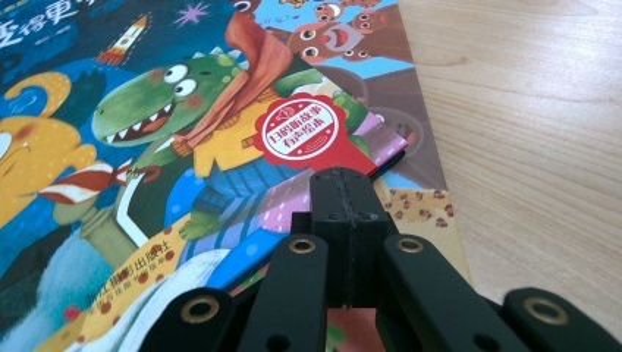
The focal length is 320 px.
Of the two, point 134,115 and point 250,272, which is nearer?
point 250,272

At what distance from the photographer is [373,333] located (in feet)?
0.300

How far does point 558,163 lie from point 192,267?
0.479ft

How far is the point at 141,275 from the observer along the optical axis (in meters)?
0.094

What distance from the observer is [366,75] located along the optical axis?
5.76 inches

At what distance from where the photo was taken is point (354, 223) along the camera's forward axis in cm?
7.2

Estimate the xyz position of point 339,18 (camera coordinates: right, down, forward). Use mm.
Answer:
(16, -85, 171)

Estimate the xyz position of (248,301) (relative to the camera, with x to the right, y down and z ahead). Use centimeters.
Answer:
(-1.2, 2.4, 6.1)

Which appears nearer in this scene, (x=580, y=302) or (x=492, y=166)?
(x=580, y=302)

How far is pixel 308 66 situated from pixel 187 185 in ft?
0.258

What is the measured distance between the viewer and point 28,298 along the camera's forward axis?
107 mm

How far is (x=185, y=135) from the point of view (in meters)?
0.134

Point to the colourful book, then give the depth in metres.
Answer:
[345, 35], 0.163 metres

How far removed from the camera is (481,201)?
129 mm

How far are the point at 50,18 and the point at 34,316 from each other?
219 mm

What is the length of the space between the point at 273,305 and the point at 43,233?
0.106 metres

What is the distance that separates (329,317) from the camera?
9.7 cm

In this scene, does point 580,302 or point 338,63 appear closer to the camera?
point 580,302
